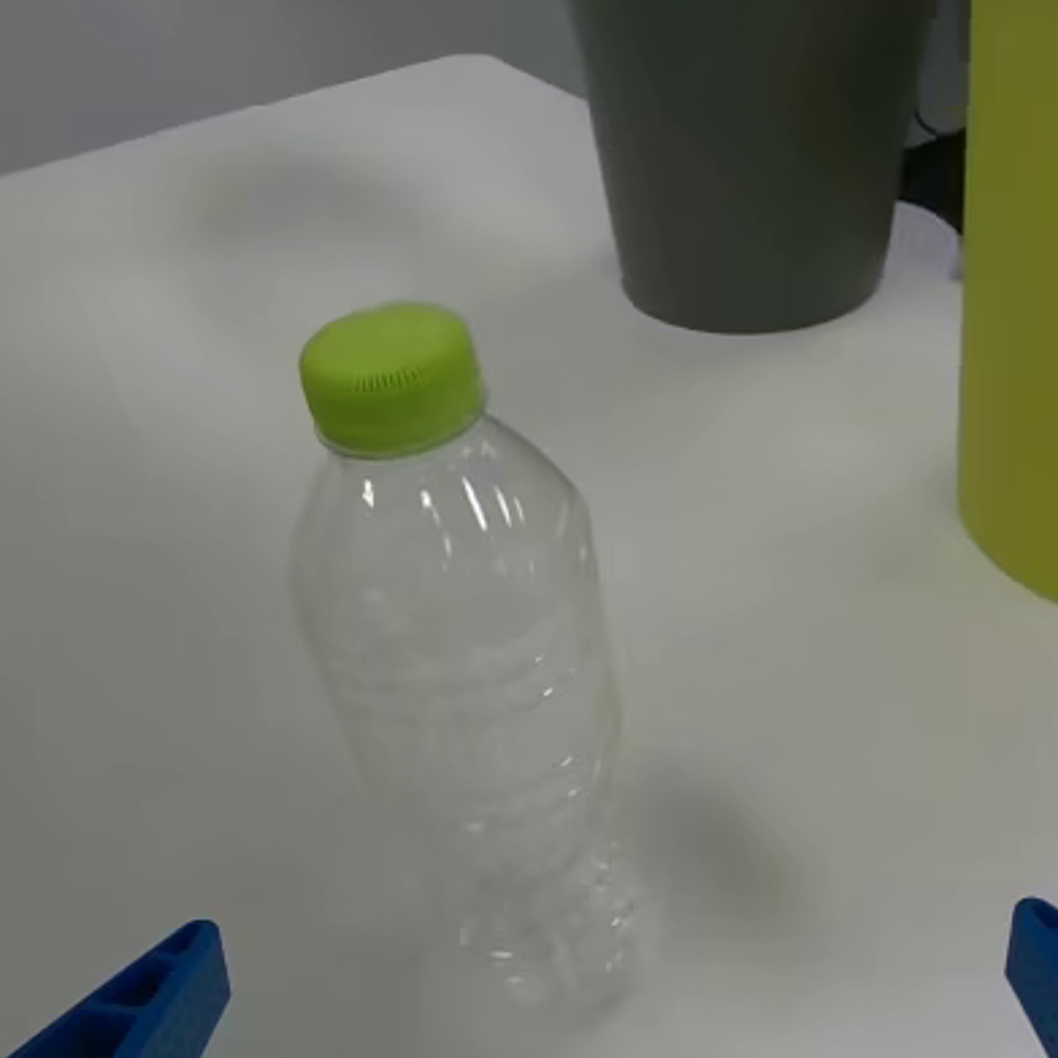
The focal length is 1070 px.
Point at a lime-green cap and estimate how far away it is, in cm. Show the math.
Position in the image: (391, 374)
Edges: (307, 400), (478, 361)
Apparent size = √((478 - 307)² + (400 - 361)²) = 175 px
Actual size ≈ 3.1 cm
Distance = focal length · actual size / apparent size = 1070 · 3.1 / 175 = 19.0 cm
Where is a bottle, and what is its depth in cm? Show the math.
Position in the image: (472, 680)
Edges: (323, 679), (606, 639)
Apparent size = √((606 - 323)² + (679 - 639)²) = 286 px
Actual size ≈ 6.2 cm
Distance = focal length · actual size / apparent size = 1070 · 6.2 / 286 = 23.2 cm
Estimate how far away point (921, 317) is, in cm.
59.0
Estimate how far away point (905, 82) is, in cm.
51.9
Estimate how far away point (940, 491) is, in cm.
47.5
